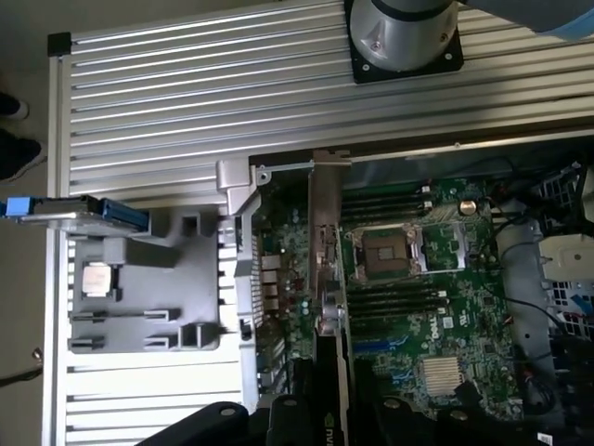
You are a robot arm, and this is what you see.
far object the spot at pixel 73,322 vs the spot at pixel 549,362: spot at pixel 73,322
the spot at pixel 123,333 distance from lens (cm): 51.9
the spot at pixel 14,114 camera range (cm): 151.2
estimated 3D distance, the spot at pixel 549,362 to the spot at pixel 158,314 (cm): 50.5
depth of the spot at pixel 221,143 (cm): 55.4
